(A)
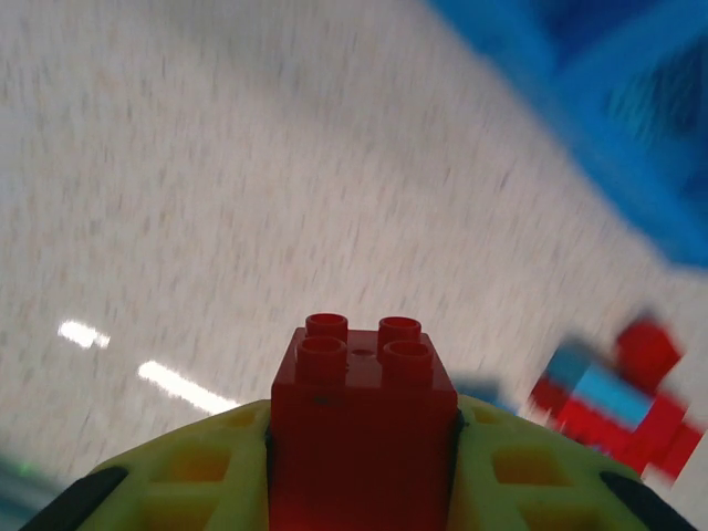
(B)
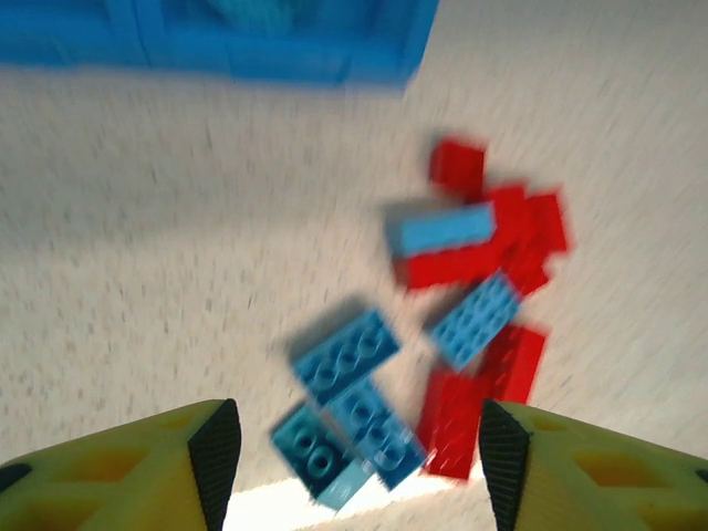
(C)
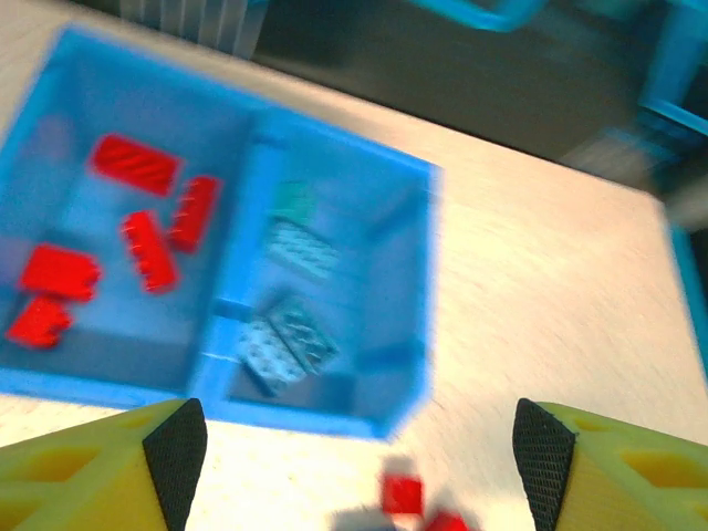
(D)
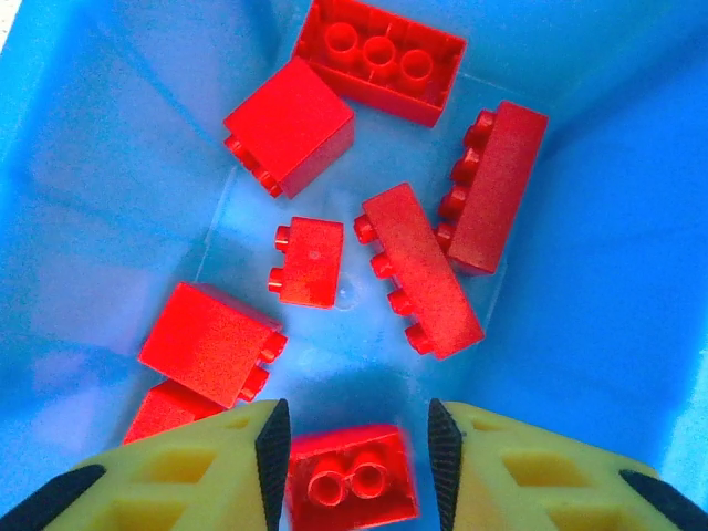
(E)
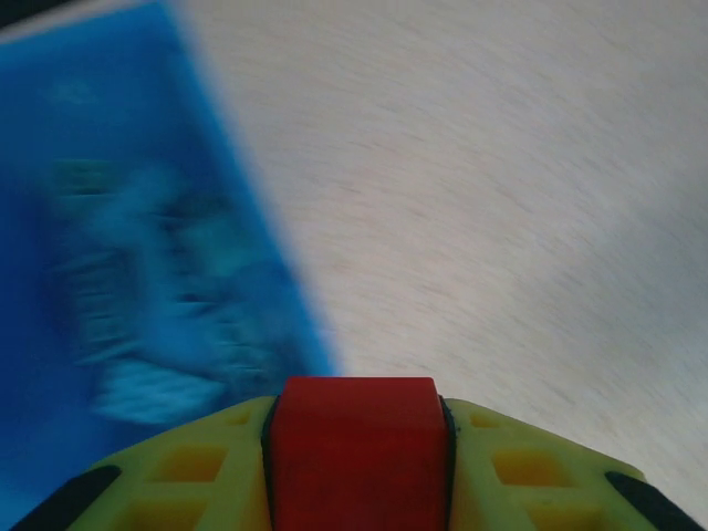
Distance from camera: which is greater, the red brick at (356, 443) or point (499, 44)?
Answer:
Point (499, 44)
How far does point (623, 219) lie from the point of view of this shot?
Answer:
339 mm
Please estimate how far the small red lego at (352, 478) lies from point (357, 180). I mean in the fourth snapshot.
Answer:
118 mm
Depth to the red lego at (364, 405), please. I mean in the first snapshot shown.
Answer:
73 mm
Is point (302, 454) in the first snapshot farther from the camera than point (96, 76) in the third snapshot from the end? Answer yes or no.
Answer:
No
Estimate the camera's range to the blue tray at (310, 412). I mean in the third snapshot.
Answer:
334 mm
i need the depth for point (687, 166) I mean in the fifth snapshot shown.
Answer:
357 mm
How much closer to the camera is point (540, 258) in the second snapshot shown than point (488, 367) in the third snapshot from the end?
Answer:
192 mm
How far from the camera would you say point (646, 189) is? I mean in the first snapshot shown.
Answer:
244 mm
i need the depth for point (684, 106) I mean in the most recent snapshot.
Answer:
374 mm
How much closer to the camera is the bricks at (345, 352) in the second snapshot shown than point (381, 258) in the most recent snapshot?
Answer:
56 mm
